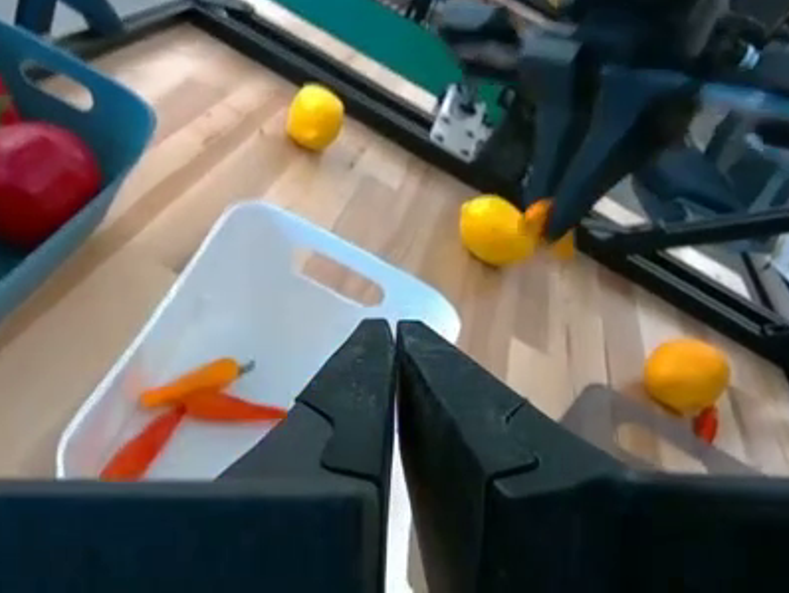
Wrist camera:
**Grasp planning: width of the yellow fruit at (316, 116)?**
4.9 centimetres

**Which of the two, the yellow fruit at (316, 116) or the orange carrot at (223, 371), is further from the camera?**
the yellow fruit

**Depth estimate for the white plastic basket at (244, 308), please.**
37.5 centimetres

